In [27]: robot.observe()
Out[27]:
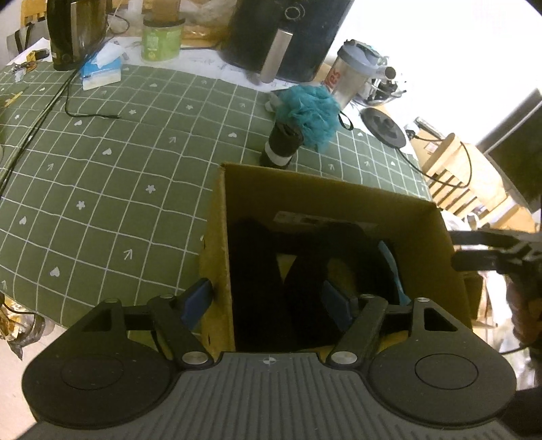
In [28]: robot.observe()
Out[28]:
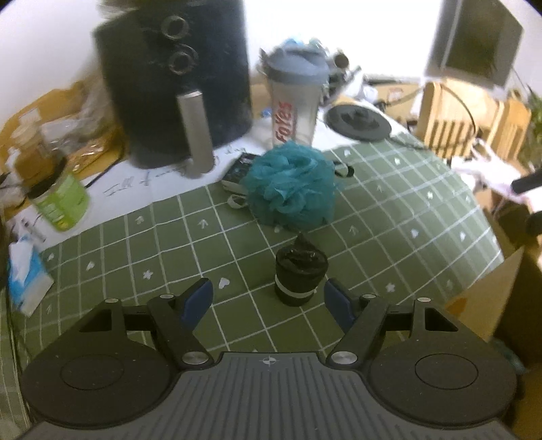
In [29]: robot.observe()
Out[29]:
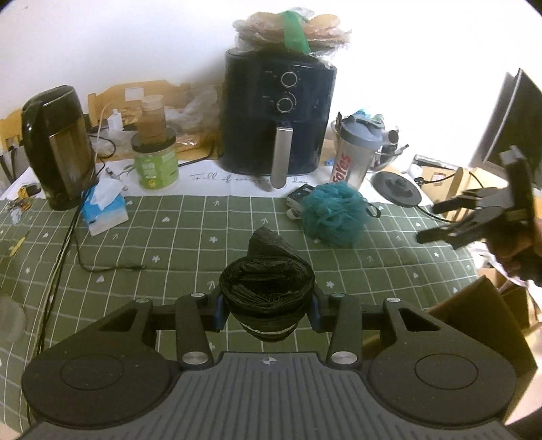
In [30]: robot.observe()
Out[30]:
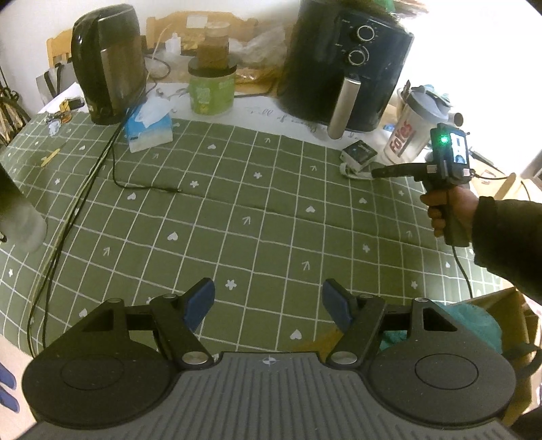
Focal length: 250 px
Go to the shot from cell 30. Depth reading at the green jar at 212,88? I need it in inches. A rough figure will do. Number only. 16
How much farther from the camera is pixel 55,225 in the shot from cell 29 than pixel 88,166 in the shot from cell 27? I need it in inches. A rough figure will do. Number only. 4
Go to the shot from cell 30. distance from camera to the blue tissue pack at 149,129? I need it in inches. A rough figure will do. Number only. 15
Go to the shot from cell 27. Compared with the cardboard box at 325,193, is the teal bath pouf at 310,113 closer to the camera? no
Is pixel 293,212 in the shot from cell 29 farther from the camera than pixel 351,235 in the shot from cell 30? yes
